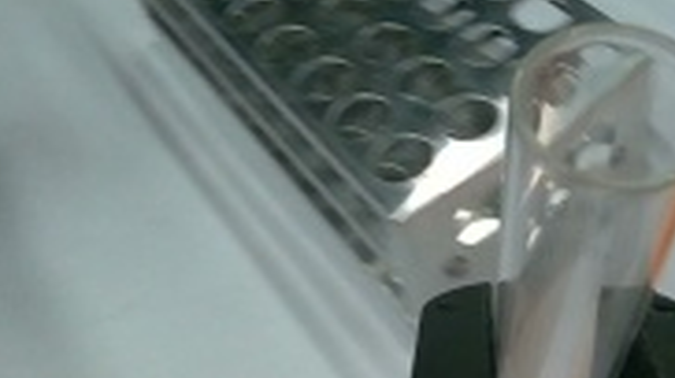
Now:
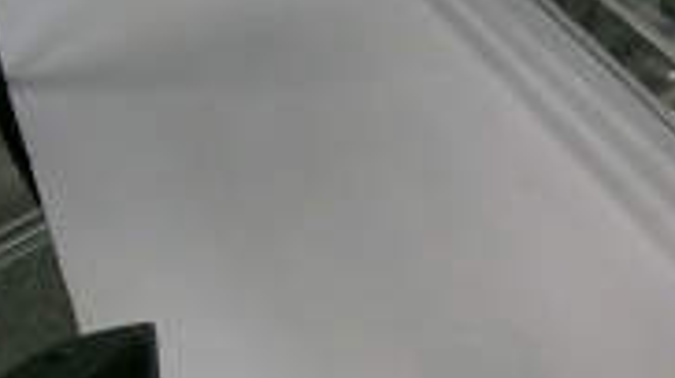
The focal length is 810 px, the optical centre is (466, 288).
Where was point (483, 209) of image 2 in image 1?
[179, 337]
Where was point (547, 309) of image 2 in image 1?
out of view
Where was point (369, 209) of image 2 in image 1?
[71, 339]
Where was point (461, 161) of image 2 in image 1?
[164, 288]
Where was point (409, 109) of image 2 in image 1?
[120, 236]
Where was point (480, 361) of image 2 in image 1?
out of view
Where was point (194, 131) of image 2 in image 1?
out of view
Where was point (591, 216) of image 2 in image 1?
[276, 342]
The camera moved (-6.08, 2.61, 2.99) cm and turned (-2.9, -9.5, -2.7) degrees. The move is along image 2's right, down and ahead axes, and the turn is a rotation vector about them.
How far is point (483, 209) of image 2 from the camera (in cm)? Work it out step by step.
In image 1: (179, 337)
Lens distortion: small
Without the rotation = (179, 337) rotated by (2.9, 9.5, 2.7) degrees = (322, 285)
Disparity in x = 322 - 483 = -161 px
Pixels from centre = 322 - 466 = -144 px
Depth = (focal length · move right - pixels from centre · move ahead) / disparity = (810 · (-6.08) - (-144) · 2.99) / (-161) = (-4924.8 - (-430.56)) / (-161) = -4494.24 / (-161) = 27.9 cm
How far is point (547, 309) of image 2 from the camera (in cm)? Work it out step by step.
In image 1: out of view, so can't triangulate
Depth ≈ 25.2 cm
